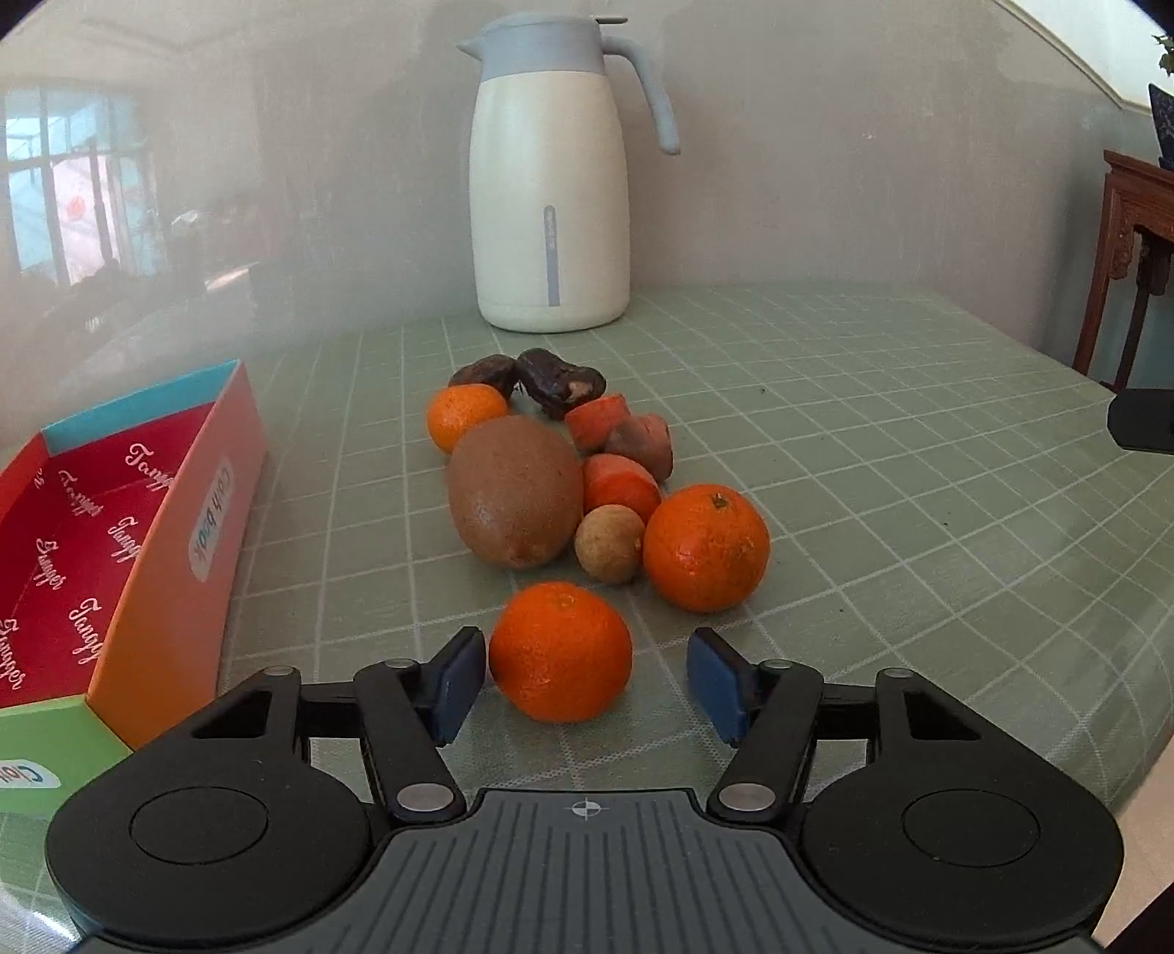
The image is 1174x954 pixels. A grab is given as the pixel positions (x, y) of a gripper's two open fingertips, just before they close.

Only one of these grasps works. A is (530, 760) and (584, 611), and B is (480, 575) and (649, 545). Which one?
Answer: A

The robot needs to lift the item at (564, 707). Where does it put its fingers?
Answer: [[455, 691], [670, 666]]

